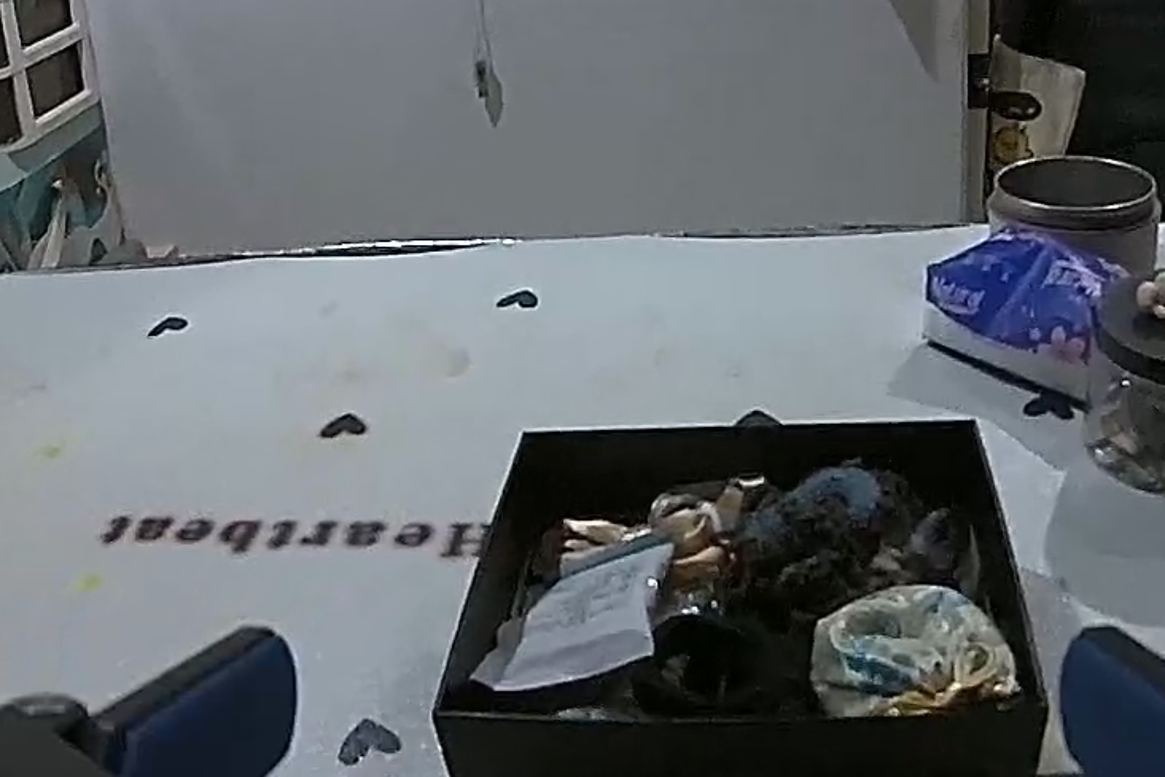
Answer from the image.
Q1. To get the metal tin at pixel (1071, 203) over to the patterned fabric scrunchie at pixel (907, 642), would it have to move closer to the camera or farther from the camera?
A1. Closer.

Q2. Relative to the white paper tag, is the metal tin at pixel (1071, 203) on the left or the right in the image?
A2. Right.

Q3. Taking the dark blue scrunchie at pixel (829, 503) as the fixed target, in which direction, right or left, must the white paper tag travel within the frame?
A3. Right.

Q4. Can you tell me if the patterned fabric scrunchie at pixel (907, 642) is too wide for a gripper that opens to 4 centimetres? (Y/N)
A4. Y.

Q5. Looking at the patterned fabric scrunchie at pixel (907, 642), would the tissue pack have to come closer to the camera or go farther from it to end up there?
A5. Closer.

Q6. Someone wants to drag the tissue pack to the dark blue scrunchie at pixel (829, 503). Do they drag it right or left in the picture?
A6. Left.

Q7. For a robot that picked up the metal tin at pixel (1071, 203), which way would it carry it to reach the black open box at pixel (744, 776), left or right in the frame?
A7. Left.

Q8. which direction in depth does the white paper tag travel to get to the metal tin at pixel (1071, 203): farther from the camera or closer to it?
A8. Farther.

